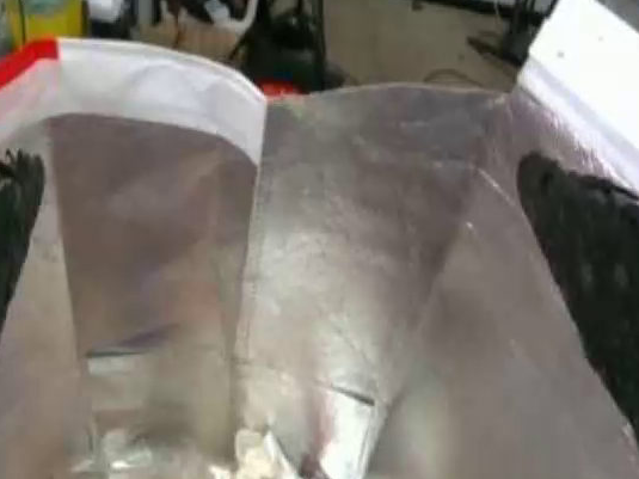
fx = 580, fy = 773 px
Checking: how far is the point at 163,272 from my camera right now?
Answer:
roughly 35.3 centimetres
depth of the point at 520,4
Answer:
roughly 282.2 centimetres
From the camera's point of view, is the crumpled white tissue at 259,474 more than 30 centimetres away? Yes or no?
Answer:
yes
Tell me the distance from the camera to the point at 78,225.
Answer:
roughly 30.5 centimetres
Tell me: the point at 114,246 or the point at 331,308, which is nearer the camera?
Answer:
the point at 114,246
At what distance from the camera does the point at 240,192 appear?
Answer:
roughly 32.3 centimetres
